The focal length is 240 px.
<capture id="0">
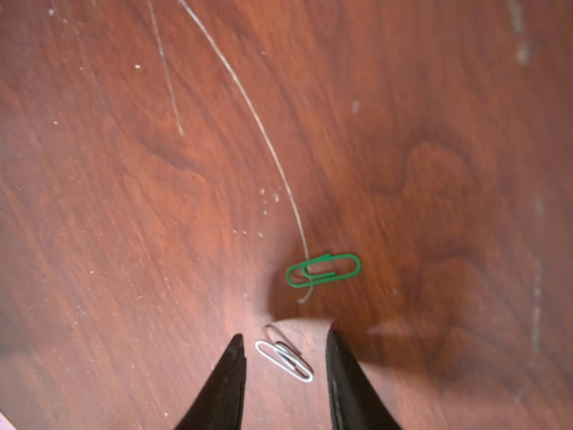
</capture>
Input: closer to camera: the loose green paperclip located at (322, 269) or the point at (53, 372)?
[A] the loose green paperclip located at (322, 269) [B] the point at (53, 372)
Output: A
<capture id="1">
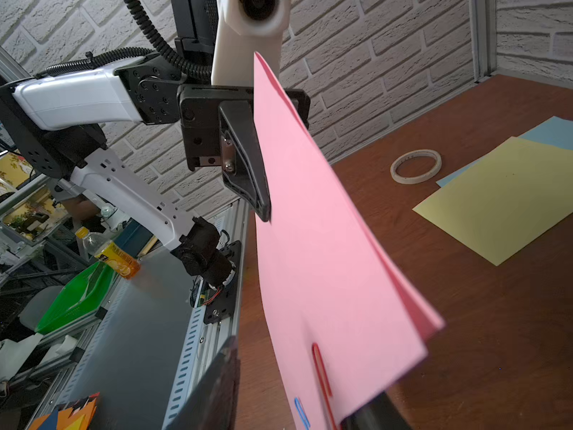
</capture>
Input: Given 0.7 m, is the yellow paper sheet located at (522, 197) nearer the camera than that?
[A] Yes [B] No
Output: A
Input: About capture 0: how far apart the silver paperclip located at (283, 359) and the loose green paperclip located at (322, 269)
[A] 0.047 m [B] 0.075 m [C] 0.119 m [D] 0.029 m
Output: A
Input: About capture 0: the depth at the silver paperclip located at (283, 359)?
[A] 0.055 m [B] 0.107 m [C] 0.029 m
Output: B
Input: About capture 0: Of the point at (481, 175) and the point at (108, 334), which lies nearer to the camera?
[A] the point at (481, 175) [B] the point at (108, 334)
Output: A
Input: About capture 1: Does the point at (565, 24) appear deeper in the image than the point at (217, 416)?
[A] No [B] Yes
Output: B
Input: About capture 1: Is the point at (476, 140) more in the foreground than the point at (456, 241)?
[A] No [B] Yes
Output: A
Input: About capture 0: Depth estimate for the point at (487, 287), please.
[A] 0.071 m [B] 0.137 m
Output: A
